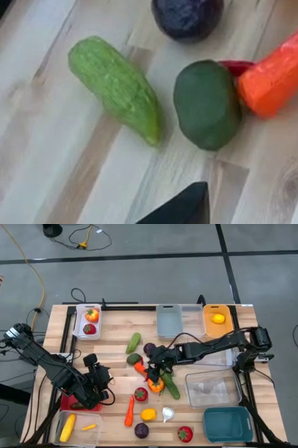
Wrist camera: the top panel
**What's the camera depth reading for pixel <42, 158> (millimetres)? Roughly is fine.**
404 millimetres

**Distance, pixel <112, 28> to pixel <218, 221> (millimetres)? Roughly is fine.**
236 millimetres

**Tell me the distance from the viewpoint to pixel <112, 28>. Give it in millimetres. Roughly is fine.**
435 millimetres

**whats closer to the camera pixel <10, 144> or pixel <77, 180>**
pixel <77, 180>

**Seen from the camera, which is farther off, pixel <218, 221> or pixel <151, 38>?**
pixel <151, 38>

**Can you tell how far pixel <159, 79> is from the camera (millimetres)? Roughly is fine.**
378 millimetres

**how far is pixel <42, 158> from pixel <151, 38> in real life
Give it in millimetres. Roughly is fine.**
155 millimetres

